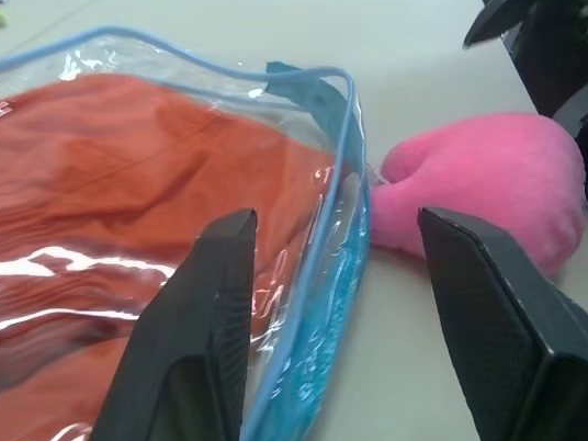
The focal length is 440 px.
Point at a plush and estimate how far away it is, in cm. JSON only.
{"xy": [506, 168], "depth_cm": 17.2}
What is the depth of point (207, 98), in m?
0.266
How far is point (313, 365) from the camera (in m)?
0.144
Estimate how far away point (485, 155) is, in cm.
17.9
